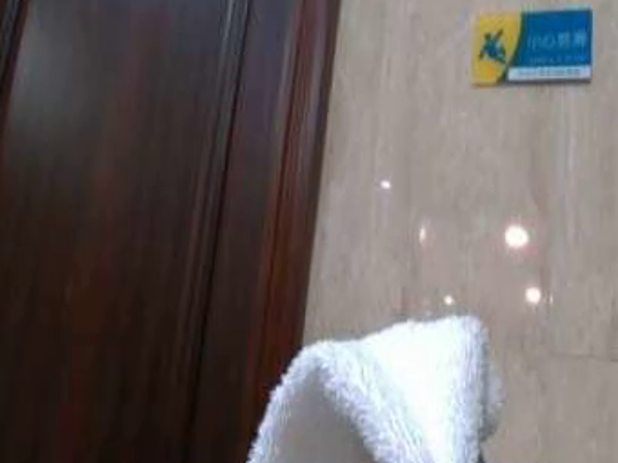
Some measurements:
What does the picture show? A white fluffy cloth is in front of a shiny beige stone-like wall with a blue and yellow sign, next to dark brown wood.
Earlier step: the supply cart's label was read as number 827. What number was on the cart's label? 827
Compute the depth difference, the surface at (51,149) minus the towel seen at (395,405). The distance from the camera to the surface at (51,149) exceeds that to the towel seen at (395,405) by 76.8 centimetres.
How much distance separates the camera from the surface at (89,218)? Relative to the camera, the surface at (89,218) sits at a depth of 88.9 centimetres.
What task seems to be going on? Possibly handling or wiping with a towel
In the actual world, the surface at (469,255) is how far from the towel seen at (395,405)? Straight-line distance, the surface at (469,255) to the towel seen at (395,405): 40.6 centimetres.
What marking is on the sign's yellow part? It has a dark figure that looks like a person slipping.
